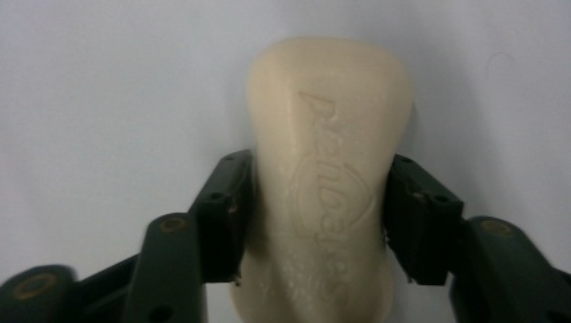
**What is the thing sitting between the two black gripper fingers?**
a bar of soap

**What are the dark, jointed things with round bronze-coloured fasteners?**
the gripper's fingers

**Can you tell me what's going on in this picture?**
A black two-fingered gripper is positioned around a cream-coloured bar of soap with raised or engraved lettering, against a plain pale surface.

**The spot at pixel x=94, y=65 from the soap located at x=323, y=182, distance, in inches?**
Approx. 4.0 inches.

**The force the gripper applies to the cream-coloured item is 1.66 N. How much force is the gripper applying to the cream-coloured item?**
1.66 N

